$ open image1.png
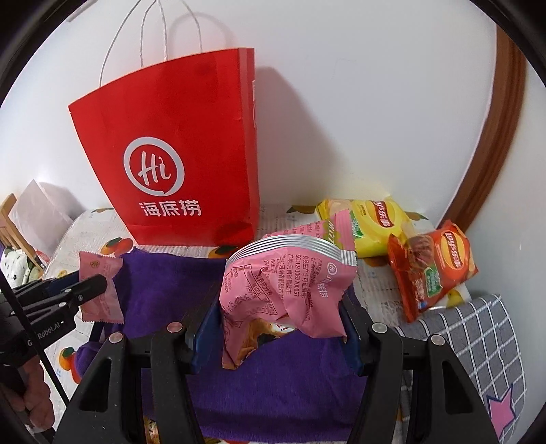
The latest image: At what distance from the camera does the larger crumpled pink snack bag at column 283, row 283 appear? approximately 0.087 m
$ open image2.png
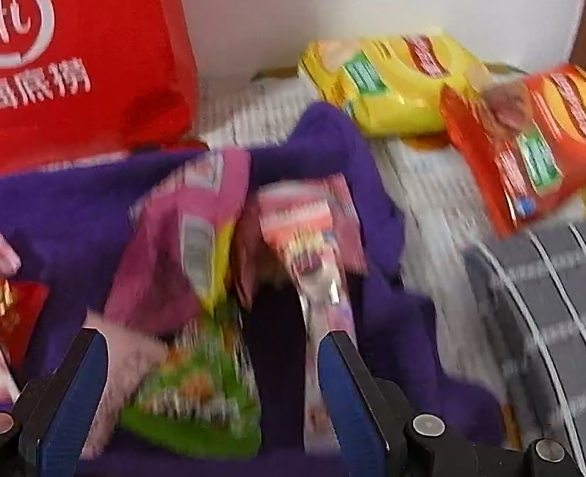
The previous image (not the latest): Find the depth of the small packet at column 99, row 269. approximately 0.148 m
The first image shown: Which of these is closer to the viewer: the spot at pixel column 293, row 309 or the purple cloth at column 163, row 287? the spot at pixel column 293, row 309
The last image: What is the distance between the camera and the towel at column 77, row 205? approximately 0.292 m
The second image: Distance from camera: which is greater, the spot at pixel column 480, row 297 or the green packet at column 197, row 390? the spot at pixel column 480, row 297
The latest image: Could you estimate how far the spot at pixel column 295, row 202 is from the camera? approximately 0.235 m
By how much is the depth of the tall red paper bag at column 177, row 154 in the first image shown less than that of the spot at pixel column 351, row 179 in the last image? 0.085 m
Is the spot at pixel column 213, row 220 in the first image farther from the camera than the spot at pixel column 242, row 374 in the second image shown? yes
